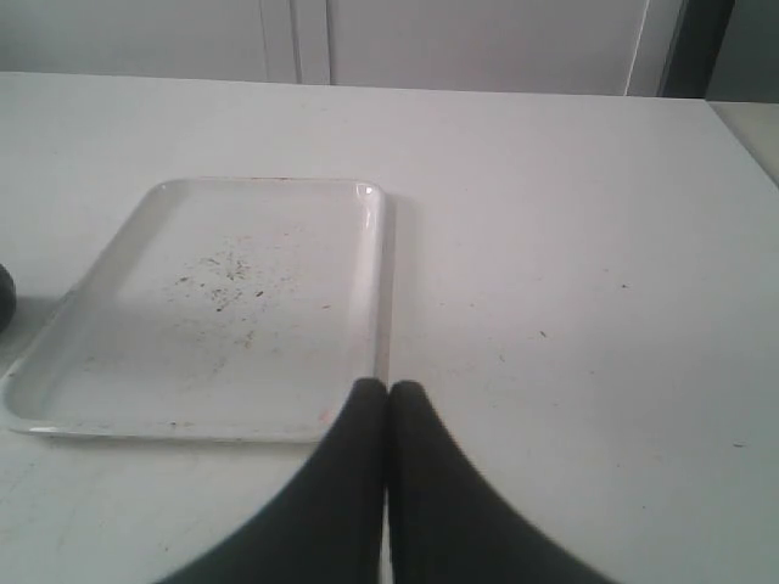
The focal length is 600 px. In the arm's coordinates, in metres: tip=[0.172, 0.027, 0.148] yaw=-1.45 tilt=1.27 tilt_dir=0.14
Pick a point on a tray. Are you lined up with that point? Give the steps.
Tray: at (220, 323)
Where the gripper would land if lowered vertically: below the picture
Offset right in the picture ≈ -0.108 m
Offset up in the picture ≈ 0.199 m
Picture right, in the arm's axes = (cos(yaw), sin(yaw)) = (cos(-1.45), sin(-1.45)) = (0.121, -0.993)
Picture up, in the arm's axes = (-sin(yaw), cos(yaw)) = (0.993, 0.121)
Move = offset right · picture right + offset up · picture up = -0.108 · (0.121, -0.993) + 0.199 · (0.993, 0.121) = (0.185, 0.131) m
New position = tip + move = (0.172, 0.027) + (0.185, 0.131) = (0.357, 0.158) m
Distance to move = √(0.185² + 0.131²) = 0.227 m
Lined up (within 0.02 m)? 0.227 ≥ 0.02, so no
